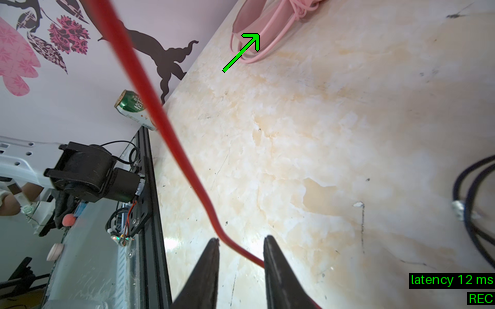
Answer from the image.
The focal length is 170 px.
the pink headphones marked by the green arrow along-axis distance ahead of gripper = 27.5 cm
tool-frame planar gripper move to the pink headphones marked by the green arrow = 3.3 cm right, then 11.2 cm up
